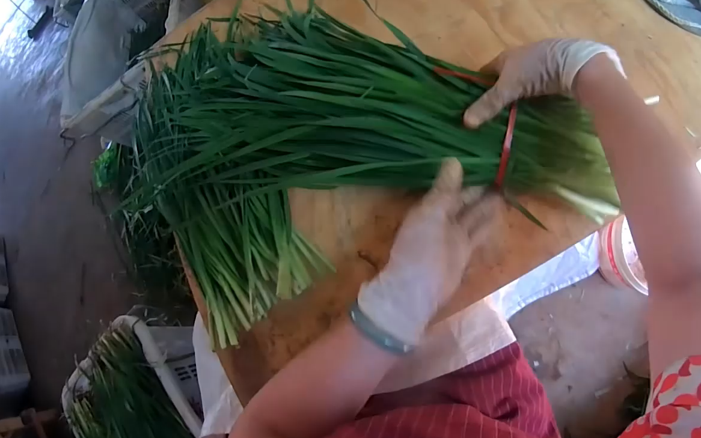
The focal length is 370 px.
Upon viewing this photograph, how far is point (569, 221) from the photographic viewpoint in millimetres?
330

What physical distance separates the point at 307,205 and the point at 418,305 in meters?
0.181

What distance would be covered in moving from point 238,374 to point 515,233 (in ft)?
1.124

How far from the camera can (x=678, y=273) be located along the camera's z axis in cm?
16.4

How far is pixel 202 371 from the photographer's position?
50.9 cm

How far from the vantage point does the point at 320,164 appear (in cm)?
37.9

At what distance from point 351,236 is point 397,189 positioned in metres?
0.067

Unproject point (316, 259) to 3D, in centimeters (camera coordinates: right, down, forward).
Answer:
(-3.5, 4.2, 38.2)

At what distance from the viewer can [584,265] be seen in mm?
668

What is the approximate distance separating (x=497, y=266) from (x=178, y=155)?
1.249ft

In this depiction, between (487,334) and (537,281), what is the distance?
46.0 cm

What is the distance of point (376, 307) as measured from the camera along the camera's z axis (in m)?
0.280

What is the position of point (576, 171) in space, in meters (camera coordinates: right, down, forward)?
(0.204, -0.046, 0.290)

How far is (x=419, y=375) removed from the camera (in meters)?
0.346

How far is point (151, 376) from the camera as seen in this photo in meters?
0.576

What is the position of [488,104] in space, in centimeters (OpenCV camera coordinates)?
(11.4, -9.9, 28.7)

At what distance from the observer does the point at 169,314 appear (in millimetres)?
983

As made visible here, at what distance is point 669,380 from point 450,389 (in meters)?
0.238
